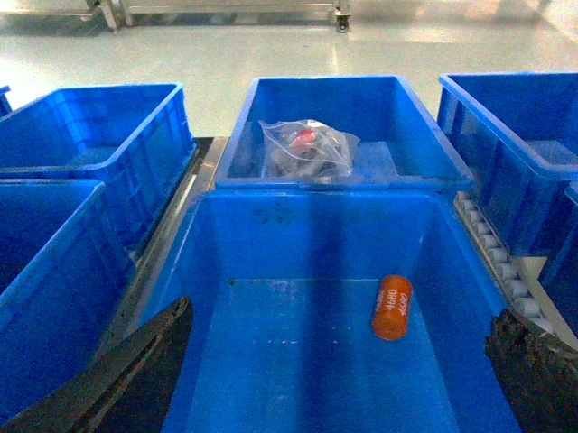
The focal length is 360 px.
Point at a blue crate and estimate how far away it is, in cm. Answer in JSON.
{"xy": [404, 152], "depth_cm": 75.9}
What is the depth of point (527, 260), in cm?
59.6
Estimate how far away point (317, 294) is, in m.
0.537
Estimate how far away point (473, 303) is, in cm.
35.9
